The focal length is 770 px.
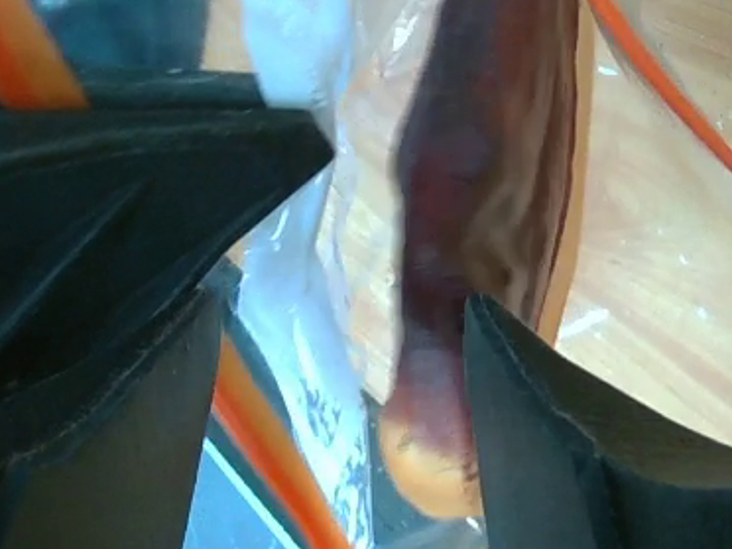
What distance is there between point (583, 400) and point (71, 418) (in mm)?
59

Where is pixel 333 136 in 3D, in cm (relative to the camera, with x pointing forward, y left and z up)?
(14.7, 0.6, 2.7)

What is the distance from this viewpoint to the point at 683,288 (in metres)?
0.294

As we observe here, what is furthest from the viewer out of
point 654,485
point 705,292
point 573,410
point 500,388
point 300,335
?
point 705,292

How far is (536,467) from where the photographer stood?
90 millimetres

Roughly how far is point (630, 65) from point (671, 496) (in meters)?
0.263

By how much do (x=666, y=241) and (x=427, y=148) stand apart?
0.609 ft

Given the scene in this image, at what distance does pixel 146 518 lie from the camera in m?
0.107

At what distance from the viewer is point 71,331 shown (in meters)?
0.142

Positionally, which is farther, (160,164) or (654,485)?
(160,164)

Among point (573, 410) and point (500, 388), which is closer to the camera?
point (573, 410)

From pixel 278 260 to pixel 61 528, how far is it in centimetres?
8.5

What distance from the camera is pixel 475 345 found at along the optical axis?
13.8 cm

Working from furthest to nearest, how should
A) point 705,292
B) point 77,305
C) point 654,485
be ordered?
1. point 705,292
2. point 77,305
3. point 654,485

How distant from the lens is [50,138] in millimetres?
117

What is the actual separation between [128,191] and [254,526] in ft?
1.438

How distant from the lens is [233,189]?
14.1 cm

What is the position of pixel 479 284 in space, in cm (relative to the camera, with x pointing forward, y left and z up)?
(15.7, -2.3, -0.2)

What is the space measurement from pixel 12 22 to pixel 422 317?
0.298ft

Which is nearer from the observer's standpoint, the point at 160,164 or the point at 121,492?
the point at 121,492

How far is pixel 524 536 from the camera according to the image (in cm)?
9.8

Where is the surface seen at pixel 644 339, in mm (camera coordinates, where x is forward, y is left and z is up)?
(309, -112, -26)

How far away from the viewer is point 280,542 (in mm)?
509
